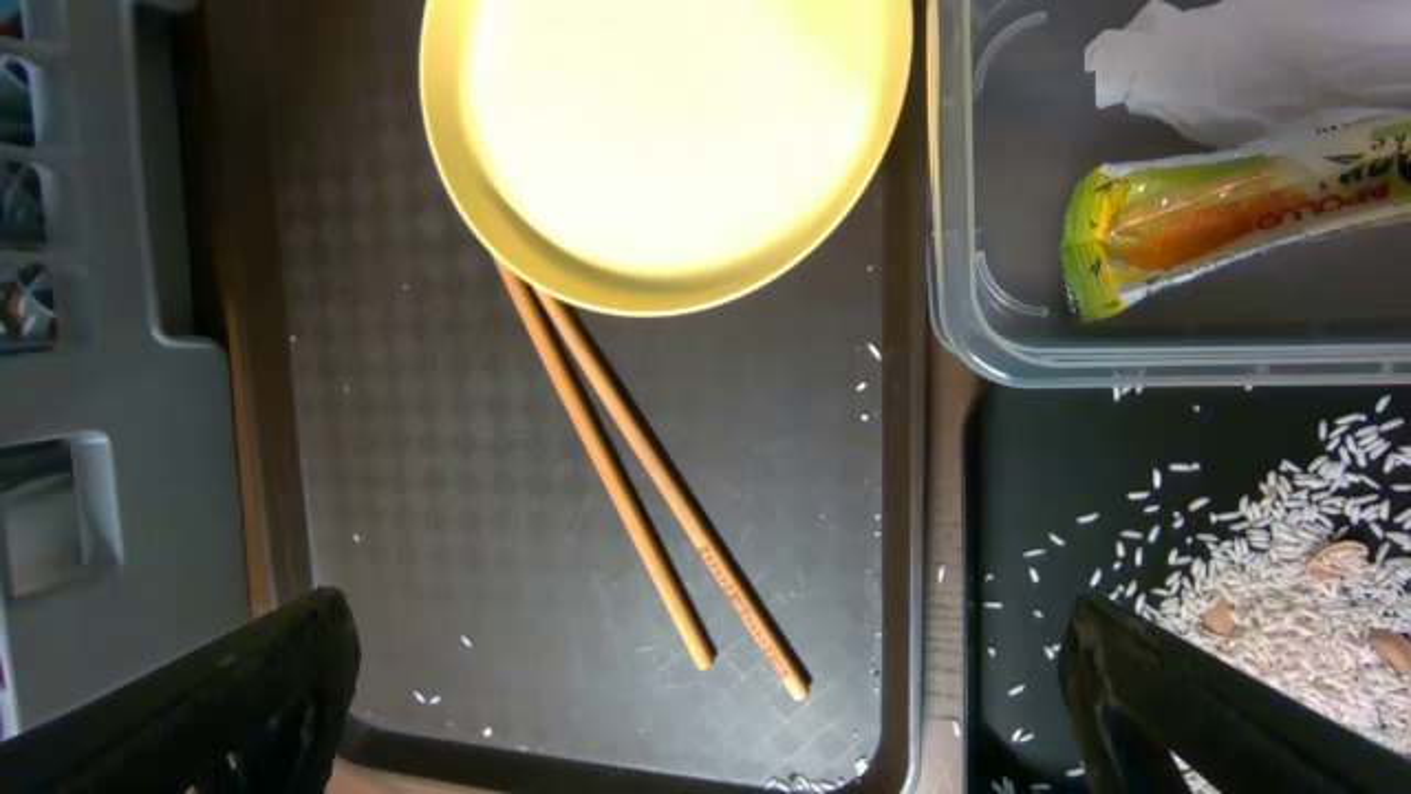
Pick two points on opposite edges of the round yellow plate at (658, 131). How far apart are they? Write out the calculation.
Real span ≈ 17.2 cm
Edges: (435, 157), (880, 157)
Span in the image = 880 - 435 = 445 px
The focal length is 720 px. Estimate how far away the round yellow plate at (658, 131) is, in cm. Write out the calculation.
Depth = focal length · real span / span in the image = 720 · 17.2 / 445 = 27.8 cm
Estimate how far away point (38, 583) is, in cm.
27.9
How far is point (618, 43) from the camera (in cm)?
27.7
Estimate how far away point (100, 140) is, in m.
0.292
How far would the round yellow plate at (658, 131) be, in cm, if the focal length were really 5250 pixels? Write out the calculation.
Depth = focal length · real span / span in the image = 5250 · 17.2 / 445 = 202.9 cm
